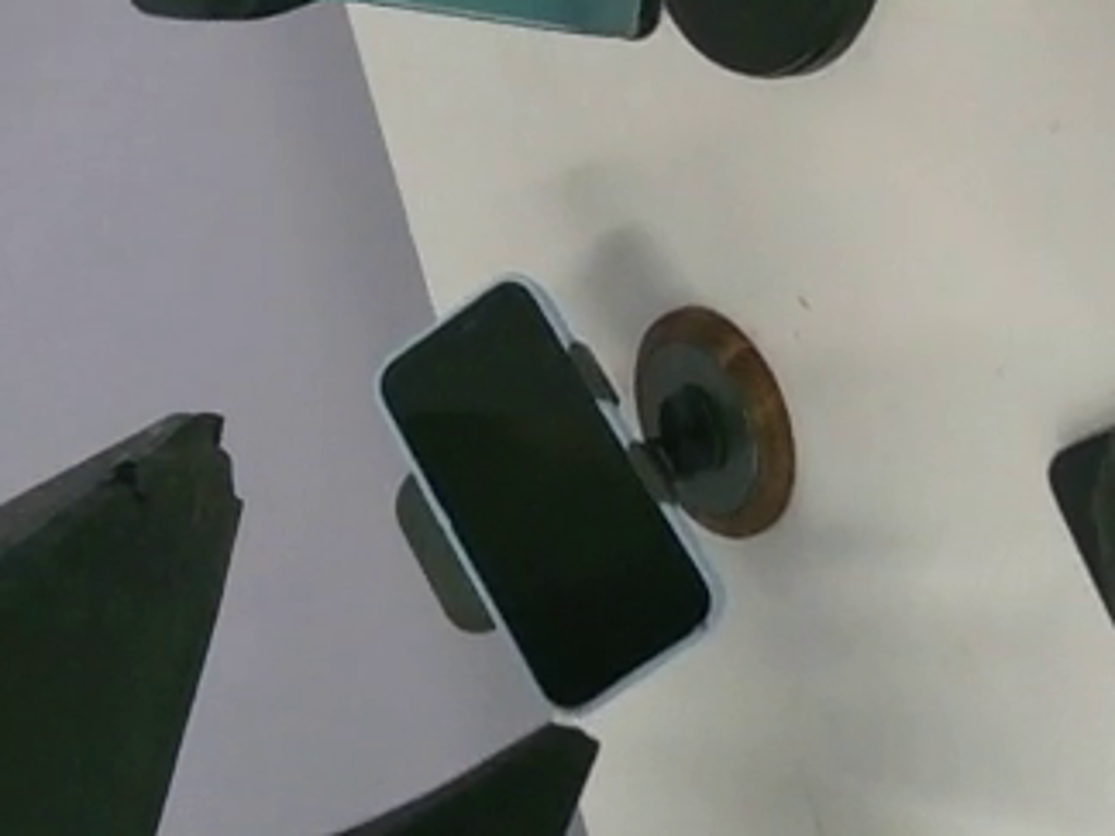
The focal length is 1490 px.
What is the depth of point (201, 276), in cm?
77.1
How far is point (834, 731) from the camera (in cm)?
59.3
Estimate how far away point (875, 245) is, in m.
0.504
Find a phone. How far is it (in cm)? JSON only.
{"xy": [562, 521], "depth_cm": 52.2}
